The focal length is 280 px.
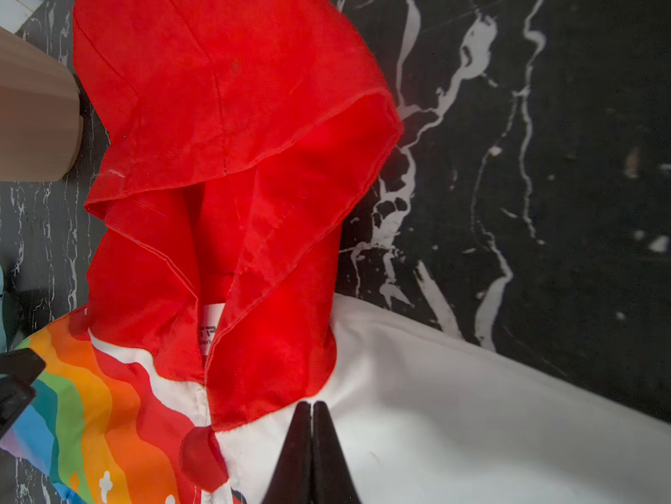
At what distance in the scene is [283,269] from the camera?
0.356ft

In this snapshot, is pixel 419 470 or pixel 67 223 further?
pixel 67 223

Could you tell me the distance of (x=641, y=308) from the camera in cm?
9.6

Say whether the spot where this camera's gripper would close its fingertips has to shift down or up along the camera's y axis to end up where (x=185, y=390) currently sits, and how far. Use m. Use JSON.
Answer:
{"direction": "down", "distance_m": 0.028}

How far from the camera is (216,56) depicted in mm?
134

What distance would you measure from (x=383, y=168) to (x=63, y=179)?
1.123ft

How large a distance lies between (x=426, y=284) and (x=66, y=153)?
332 mm

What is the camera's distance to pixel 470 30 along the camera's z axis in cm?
11.7

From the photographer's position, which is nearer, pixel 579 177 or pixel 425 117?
pixel 579 177

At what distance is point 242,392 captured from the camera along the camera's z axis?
0.449 ft

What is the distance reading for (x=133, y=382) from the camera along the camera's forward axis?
189mm

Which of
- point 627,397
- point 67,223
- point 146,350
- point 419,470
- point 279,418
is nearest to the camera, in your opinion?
point 627,397

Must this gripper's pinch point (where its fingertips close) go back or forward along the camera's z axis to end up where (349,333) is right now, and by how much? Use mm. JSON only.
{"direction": "forward", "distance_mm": 37}

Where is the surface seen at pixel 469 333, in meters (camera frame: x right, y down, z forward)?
(0.052, 0.030, 0.116)

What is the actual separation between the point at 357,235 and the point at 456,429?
8.4 centimetres

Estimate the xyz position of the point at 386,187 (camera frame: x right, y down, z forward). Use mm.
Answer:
(22, -27, 130)

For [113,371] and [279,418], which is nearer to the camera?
[279,418]

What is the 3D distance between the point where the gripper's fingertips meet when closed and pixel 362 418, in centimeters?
4.2

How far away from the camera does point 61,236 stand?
0.902 ft

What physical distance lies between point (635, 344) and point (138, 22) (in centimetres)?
24.9

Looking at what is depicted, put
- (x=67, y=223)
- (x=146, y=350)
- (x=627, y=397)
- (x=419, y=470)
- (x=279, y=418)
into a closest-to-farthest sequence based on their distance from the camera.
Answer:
1. (x=627, y=397)
2. (x=419, y=470)
3. (x=279, y=418)
4. (x=146, y=350)
5. (x=67, y=223)

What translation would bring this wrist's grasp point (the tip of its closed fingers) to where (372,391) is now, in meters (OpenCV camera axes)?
(0.023, 0.006, 0.031)

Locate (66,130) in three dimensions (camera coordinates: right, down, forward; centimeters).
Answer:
(-24.7, -10.3, 23.8)

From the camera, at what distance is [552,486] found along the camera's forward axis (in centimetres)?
10.1

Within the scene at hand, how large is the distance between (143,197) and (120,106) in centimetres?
5.9

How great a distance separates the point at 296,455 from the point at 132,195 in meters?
0.15

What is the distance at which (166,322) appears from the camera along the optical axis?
171mm
